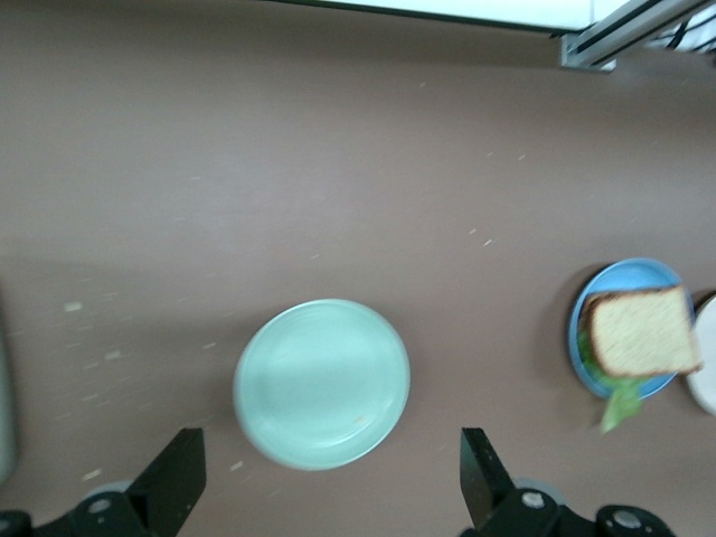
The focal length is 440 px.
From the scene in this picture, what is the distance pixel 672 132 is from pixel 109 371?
2.626 ft

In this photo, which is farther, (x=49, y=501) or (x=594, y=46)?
(x=594, y=46)

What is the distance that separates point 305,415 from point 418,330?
0.565 ft

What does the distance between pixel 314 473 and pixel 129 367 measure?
24.9cm

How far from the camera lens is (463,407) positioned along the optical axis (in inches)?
22.33

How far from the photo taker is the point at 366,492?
0.543m

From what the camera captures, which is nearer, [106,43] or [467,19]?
[106,43]

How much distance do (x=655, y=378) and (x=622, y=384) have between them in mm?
77

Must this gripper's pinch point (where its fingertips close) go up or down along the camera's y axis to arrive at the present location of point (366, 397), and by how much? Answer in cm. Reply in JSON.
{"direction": "down", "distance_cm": 8.9}

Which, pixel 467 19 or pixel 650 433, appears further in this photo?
pixel 650 433

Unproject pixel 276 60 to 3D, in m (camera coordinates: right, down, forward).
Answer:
(-0.096, -0.242, 0.491)

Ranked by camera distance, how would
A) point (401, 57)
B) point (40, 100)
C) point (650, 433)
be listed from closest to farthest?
point (40, 100) → point (401, 57) → point (650, 433)

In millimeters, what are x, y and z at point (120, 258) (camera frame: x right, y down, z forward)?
(-261, -16, 466)

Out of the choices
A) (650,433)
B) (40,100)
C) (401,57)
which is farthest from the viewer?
(650,433)

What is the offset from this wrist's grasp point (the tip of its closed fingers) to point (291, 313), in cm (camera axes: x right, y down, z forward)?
(-7.0, -1.6, 33.2)

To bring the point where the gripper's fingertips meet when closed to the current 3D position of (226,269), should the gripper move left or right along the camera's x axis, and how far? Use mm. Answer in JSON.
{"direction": "left", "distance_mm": 143}

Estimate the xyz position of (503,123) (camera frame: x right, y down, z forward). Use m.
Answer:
(0.184, -0.194, 0.559)

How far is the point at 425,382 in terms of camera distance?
55.4 centimetres

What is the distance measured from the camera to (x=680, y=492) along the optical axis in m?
0.656

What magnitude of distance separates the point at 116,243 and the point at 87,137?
0.114 metres

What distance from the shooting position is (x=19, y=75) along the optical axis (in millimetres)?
435

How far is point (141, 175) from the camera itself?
1.528ft

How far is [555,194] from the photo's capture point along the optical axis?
0.581m

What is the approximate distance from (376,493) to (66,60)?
603 millimetres

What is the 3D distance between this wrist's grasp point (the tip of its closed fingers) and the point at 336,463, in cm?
38.9

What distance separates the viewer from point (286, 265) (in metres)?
0.506

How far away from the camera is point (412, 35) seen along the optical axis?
0.525 meters
